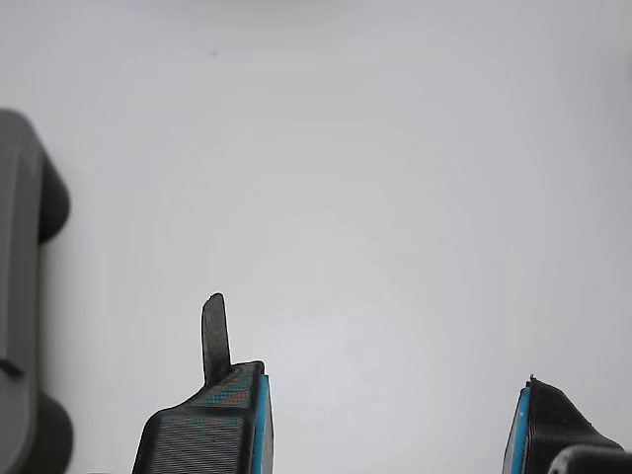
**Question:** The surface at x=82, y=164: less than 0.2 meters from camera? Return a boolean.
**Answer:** False

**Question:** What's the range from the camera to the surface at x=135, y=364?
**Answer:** 0.286 meters.

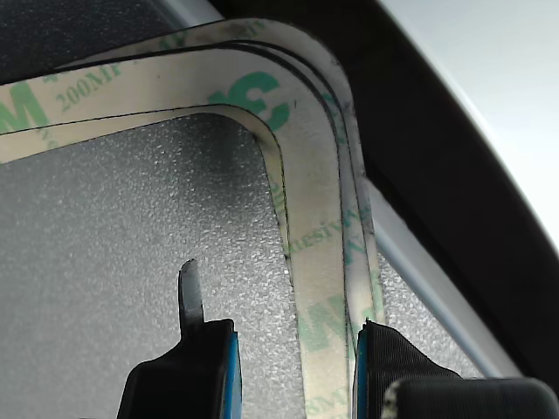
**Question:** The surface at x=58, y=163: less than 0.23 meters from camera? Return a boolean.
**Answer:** True

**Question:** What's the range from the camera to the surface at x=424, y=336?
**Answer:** 0.166 meters.

